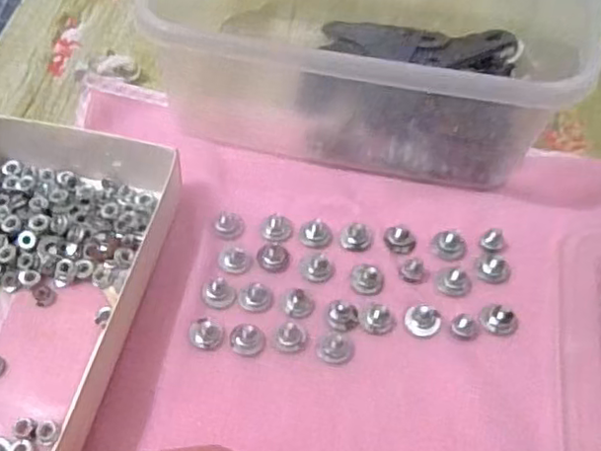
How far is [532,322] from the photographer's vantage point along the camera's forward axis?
34.0 centimetres

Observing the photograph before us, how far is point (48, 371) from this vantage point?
0.31 metres

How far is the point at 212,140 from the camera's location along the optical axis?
404mm

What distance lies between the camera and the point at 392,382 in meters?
0.32

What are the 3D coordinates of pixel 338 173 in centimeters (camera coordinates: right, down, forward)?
(2.0, -3.0, 39.4)

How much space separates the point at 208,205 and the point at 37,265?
107 millimetres

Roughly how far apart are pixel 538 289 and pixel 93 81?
0.31 metres

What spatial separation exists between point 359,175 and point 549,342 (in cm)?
14.2

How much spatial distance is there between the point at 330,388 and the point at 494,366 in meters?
0.08

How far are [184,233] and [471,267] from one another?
0.16 m

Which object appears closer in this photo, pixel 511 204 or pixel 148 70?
pixel 511 204

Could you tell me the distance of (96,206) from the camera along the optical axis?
14.39 inches

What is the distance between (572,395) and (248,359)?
15.9cm

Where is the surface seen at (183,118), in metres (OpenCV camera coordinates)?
(-0.080, -0.069, 0.412)

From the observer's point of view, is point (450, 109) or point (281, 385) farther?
point (450, 109)

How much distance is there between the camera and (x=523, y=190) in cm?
39.2

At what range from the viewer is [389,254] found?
1.177 feet

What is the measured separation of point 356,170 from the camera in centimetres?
39.5

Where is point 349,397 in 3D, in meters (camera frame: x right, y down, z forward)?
(0.023, 0.088, 0.311)

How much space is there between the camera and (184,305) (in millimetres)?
332

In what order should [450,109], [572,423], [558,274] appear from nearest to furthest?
[572,423] < [558,274] < [450,109]

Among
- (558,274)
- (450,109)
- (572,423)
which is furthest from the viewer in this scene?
(450,109)

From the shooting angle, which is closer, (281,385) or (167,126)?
(281,385)
